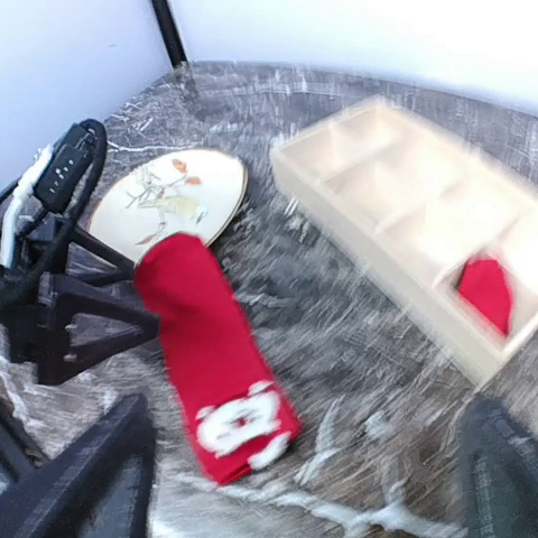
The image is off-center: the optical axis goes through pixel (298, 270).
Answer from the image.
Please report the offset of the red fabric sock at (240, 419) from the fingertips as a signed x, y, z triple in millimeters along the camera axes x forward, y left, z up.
(196, 45, -84)
